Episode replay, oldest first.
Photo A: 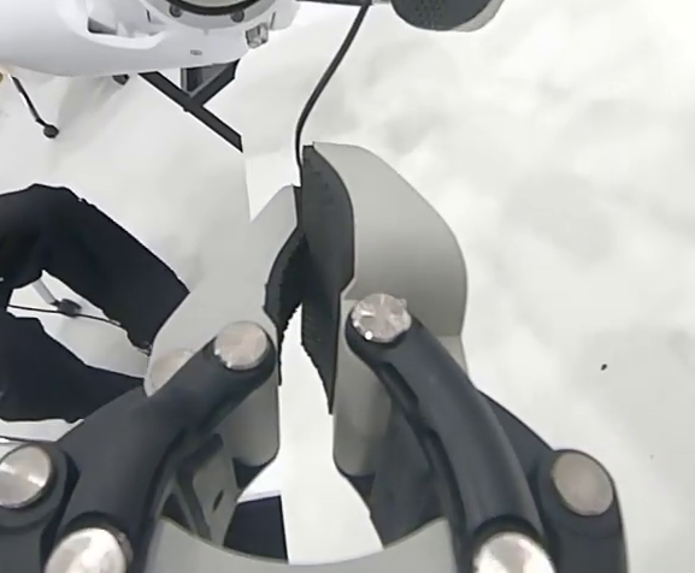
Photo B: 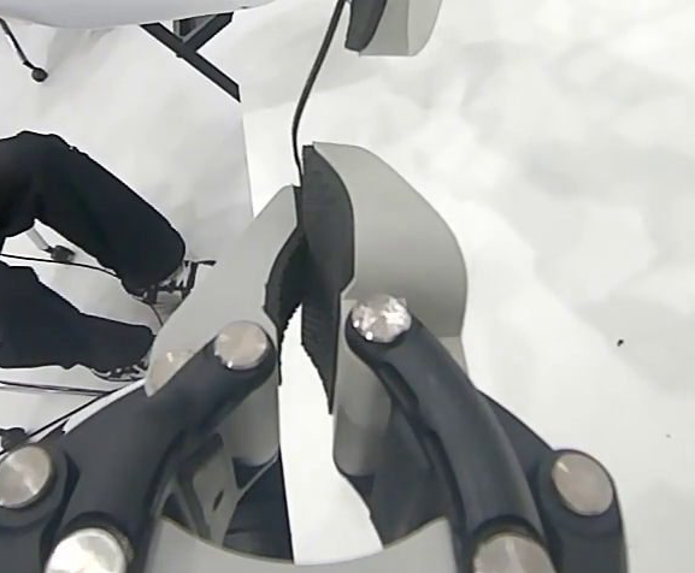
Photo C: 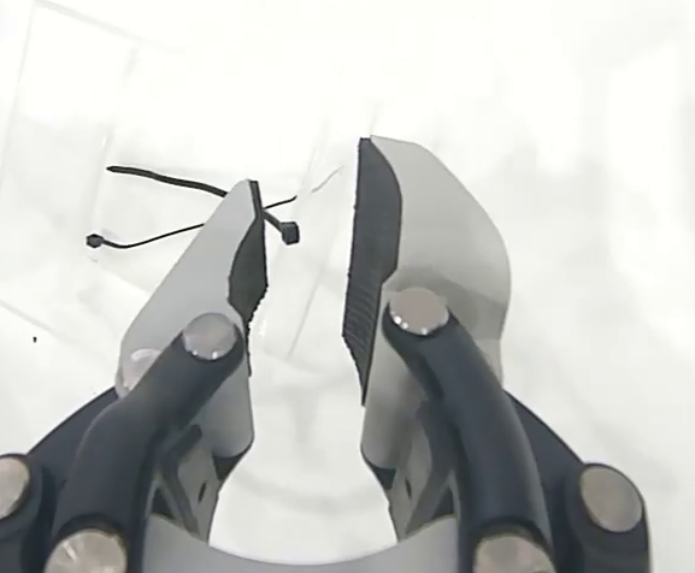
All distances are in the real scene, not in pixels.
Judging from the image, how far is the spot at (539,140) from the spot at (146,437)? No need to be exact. approximately 5 inches
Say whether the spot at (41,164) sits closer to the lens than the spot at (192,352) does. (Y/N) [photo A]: N
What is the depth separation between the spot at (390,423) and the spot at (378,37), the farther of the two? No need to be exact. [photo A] approximately 11 inches
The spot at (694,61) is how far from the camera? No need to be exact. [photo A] approximately 9 inches
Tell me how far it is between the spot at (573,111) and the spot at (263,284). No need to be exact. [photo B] approximately 8 inches
